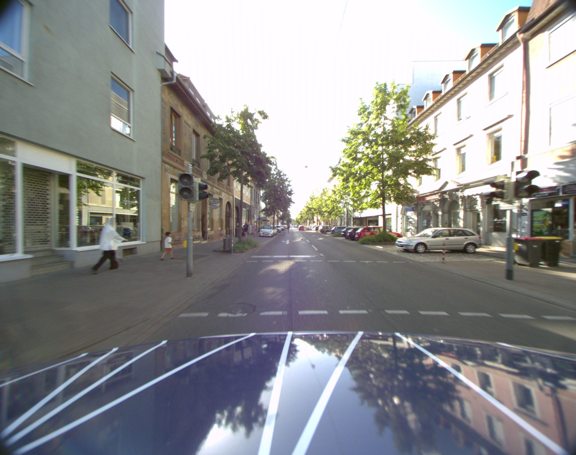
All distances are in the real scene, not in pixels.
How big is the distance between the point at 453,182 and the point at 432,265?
36.5ft

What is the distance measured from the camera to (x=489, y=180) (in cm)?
1284

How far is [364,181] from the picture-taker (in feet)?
65.5

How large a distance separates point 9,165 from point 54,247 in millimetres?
2511

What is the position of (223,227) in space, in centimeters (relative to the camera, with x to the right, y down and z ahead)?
(-605, -3, 1971)

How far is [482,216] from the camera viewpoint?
1385cm

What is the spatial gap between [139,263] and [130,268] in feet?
3.07

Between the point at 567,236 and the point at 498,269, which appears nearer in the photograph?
the point at 498,269

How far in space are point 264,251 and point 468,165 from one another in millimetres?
15721

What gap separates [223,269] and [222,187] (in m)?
13.2

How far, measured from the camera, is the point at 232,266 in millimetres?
8482

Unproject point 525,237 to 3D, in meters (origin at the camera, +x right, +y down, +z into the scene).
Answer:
(12.83, 0.53, 11.14)

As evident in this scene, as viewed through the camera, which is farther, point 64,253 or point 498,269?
point 498,269

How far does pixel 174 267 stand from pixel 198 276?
4.89ft

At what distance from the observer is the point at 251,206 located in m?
33.3

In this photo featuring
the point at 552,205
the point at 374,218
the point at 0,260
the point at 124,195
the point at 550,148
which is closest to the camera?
the point at 0,260

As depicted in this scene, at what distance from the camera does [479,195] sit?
45.4 ft

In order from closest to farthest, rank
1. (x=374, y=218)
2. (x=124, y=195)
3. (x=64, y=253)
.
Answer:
(x=64, y=253), (x=124, y=195), (x=374, y=218)

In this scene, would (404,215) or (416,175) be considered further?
(404,215)

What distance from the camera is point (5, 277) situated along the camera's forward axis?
4668 mm

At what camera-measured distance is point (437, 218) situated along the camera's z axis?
61.2 feet

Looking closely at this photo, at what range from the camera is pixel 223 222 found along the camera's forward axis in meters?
19.6

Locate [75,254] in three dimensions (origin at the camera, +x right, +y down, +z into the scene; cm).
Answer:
(-632, 79, 629)
